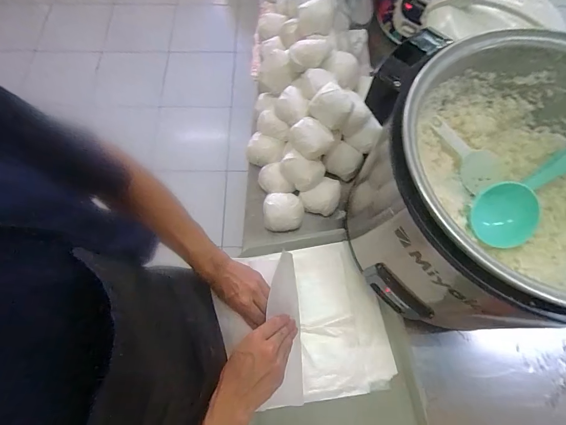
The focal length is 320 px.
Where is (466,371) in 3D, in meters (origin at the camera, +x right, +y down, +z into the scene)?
(0.330, 0.286, 0.572)

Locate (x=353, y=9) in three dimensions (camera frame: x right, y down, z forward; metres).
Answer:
(0.176, -0.506, 0.795)

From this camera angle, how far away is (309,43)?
646mm

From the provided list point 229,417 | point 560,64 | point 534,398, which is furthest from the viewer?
point 534,398

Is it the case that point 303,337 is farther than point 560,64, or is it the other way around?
point 303,337

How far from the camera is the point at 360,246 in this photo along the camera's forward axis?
61.3cm

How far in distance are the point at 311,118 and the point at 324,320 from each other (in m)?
0.384

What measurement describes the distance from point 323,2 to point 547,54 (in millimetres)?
439

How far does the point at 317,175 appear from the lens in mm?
624

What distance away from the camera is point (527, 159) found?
0.546 metres

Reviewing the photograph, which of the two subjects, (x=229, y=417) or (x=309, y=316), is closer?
(x=229, y=417)

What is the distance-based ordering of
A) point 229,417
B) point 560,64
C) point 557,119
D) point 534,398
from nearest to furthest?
1. point 229,417
2. point 560,64
3. point 557,119
4. point 534,398

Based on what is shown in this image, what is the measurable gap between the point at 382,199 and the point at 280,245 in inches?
8.51

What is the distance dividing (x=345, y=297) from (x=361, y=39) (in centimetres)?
60.7

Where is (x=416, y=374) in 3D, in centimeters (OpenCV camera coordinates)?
(23.9, 29.1, 57.1)

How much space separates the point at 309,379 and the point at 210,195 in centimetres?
159.2

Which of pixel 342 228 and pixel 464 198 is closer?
pixel 464 198

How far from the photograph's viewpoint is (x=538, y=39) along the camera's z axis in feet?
1.349

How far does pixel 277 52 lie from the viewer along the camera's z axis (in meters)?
0.681

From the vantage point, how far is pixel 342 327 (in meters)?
0.582

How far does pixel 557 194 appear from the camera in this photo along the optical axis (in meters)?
0.511

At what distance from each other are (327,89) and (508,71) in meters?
0.282

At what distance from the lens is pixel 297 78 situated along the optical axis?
0.675 m
